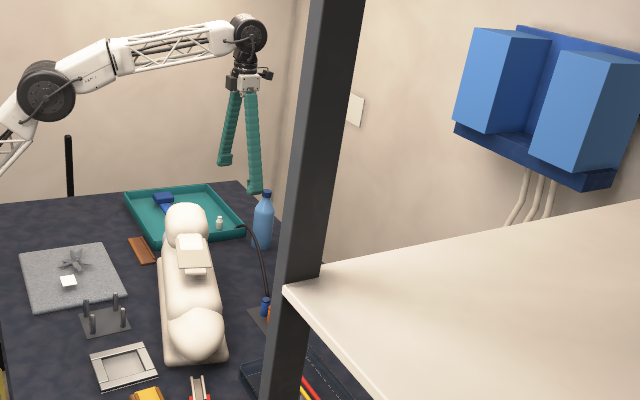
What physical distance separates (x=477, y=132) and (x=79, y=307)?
55.47 inches

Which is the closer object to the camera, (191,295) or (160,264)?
(191,295)

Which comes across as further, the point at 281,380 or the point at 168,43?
the point at 168,43

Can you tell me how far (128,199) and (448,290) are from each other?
1853mm

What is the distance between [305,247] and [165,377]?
3.495ft

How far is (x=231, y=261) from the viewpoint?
6.437 ft

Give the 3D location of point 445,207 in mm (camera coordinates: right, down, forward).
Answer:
(551, 33, 2437)

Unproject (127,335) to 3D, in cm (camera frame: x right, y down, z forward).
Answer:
(-53.4, 37.6, 153.9)

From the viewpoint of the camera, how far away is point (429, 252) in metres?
0.62

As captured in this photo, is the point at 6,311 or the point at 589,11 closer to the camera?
the point at 6,311

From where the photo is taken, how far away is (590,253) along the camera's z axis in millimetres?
675

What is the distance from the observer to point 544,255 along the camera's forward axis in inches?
25.67

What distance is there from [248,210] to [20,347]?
107.6 cm

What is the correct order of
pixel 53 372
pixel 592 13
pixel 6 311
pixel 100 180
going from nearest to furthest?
pixel 53 372
pixel 6 311
pixel 592 13
pixel 100 180

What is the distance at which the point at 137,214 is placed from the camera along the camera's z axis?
2.08 meters

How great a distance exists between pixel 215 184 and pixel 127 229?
561 millimetres

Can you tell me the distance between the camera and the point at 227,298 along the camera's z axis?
1761 mm

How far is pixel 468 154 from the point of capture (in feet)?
7.52

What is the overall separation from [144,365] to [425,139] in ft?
5.17

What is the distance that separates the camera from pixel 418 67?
2.48 metres

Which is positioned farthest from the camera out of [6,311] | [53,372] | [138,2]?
[138,2]

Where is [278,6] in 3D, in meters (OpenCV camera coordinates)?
(-0.241, -1.123, 3.218)

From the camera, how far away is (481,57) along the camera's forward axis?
1834 millimetres
